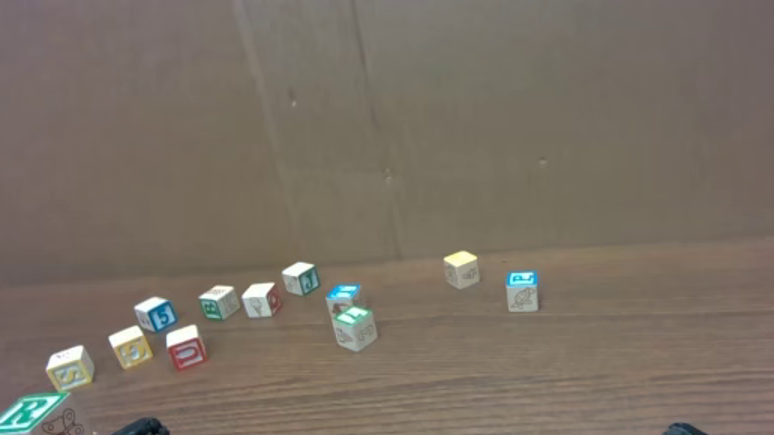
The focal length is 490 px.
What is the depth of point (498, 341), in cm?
45.4
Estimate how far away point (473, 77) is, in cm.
54.5
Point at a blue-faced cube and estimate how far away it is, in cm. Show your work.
Pixel: (521, 279)
Edges: (522, 272), (522, 311)
Size in pixels = 311 − 272 = 39 px
Physical size ≈ 3.9 cm
Distance = focal length × physical size / size in pixels = 490 × 3.9 / 39 = 49.0 cm
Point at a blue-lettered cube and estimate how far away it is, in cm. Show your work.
Pixel: (344, 297)
Edges: (327, 303), (361, 291)
Size in pixels = √((361 − 327)² + (303 − 291)²) = 36 px
Physical size ≈ 3.8 cm
Distance = focal length × physical size / size in pixels = 490 × 3.8 / 36 = 51.7 cm
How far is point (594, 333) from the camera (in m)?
0.44
